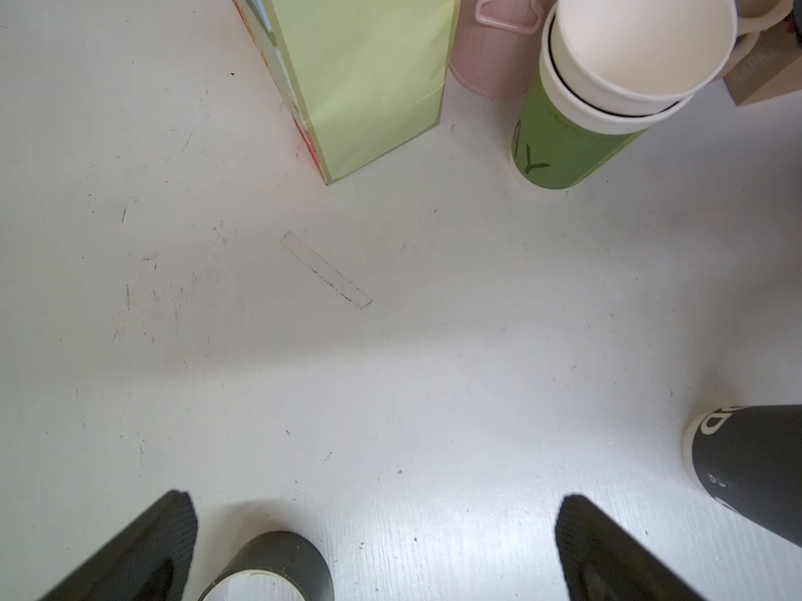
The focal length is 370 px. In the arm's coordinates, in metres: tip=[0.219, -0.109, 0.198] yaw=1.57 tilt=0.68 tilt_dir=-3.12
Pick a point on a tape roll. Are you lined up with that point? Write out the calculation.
Tape roll: at (278, 571)
Where the gripper would land, going straight down: (377, 436)
Error right in the picture ~ -0.060 m
Error up in the picture ~ -0.069 m
Picture right, in the arm's axes = (cos(yaw), sin(yaw)) = (cos(1.57), sin(1.57)) = (0.001, 1.000)
Picture up, in the arm's axes = (-sin(yaw), cos(yaw)) = (-1.000, 0.001)
Move = error right * picture right + error up * picture up = -0.060 * (0.001, 1.000) + (-0.069) * (-1.000, 0.001) = (0.069, -0.060) m
Goal = tip + move = (0.219, -0.109) + (0.069, -0.060) = (0.288, -0.169) m
Length of the move = sqrt(0.069**2 + (-0.060)**2) = 0.091 m
Lined up (within 0.02 m)? 0.091 >= 0.02, so no
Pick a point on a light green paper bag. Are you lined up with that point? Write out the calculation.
Light green paper bag: at (349, 32)
Where the gripper would land, going straight down: (377, 436)
Error right in the picture ~ -0.011 m
Error up in the picture ~ 0.202 m
Picture right, in the arm's axes = (cos(yaw), sin(yaw)) = (cos(1.57), sin(1.57)) = (0.001, 1.000)
Picture up, in the arm's axes = (-sin(yaw), cos(yaw)) = (-1.000, 0.001)
Move = error right * picture right + error up * picture up = -0.011 * (0.001, 1.000) + 0.202 * (-1.000, 0.001) = (-0.202, -0.011) m
Goal = tip + move = (0.219, -0.109) + (-0.202, -0.011) = (0.017, -0.120) m
Length of the move = sqrt((-0.202)**2 + (-0.011)**2) = 0.202 m
Lined up (within 0.02 m)? 0.202 >= 0.02, so no
